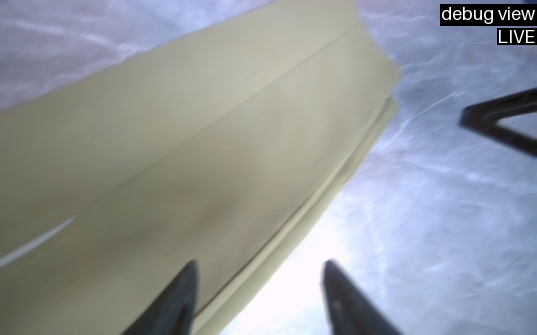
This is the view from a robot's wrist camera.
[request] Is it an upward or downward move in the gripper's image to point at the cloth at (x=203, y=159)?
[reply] Up
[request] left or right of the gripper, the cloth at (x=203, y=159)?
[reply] Left
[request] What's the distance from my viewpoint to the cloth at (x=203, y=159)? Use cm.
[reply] 17.9 centimeters
